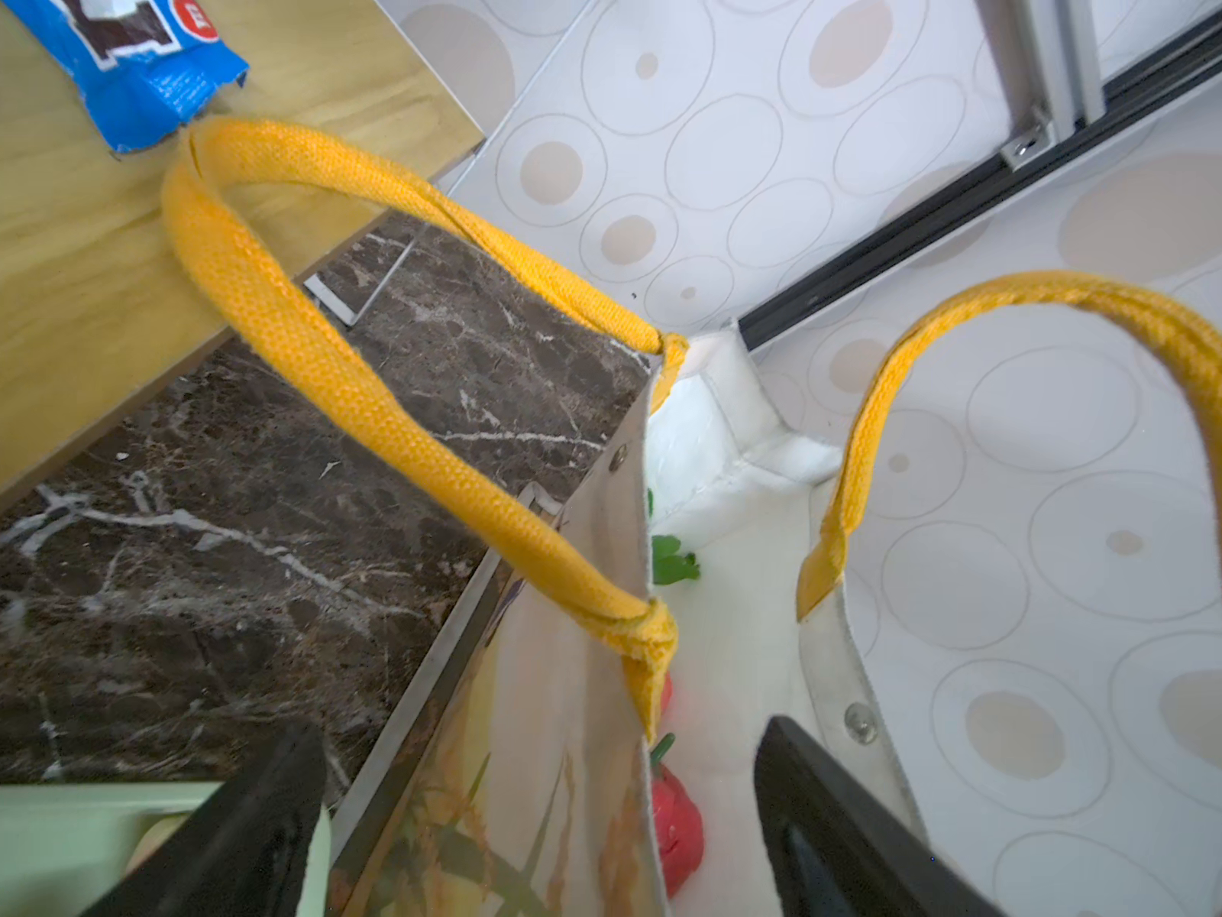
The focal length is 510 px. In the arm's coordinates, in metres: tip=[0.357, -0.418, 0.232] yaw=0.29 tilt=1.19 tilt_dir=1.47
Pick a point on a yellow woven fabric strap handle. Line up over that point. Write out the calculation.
Yellow woven fabric strap handle: pixel (228, 150)
Where the gripper would land: (195, 792)
Offset right in the picture: about -0.080 m (measured in the arm's xy plane; from this camera angle, the point appears right of the landing spot)
Offset up in the picture: about 0.133 m
Picture right, in the arm's axes = (cos(yaw), sin(yaw)) = (cos(0.29), sin(0.29)) = (0.958, 0.286)
Picture up, in the arm's axes = (-sin(yaw), cos(yaw)) = (-0.286, 0.958)
Move = offset right * picture right + offset up * picture up = -0.080 * (0.958, 0.286) + 0.133 * (-0.286, 0.958) = (-0.115, 0.105) m
New position = tip + move = (0.357, -0.418) + (-0.115, 0.105) = (0.242, -0.313) m
Distance to move = sqrt((-0.115)^2 + 0.105^2) = 0.156 m
Lined up before the move (within 0.02 m)? 0.156 >= 0.02, so no
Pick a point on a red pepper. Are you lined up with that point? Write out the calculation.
Red pepper: pixel (676, 816)
Where the gripper would land: (195, 792)
Offset right in the picture: about 0.178 m
Offset up in the picture: about -0.010 m
Picture right, in the arm's axes = (cos(yaw), sin(yaw)) = (cos(0.29), sin(0.29)) = (0.958, 0.286)
Picture up, in the arm's axes = (-sin(yaw), cos(yaw)) = (-0.286, 0.958)
Move = offset right * picture right + offset up * picture up = 0.178 * (0.958, 0.286) + (-0.010) * (-0.286, 0.958) = (0.173, 0.041) m
New position = tip + move = (0.357, -0.418) + (0.173, 0.041) = (0.530, -0.377) m
Distance to move = sqrt(0.173^2 + 0.041^2) = 0.178 m
Lined up (within 0.02 m)? 0.178 >= 0.02, so no
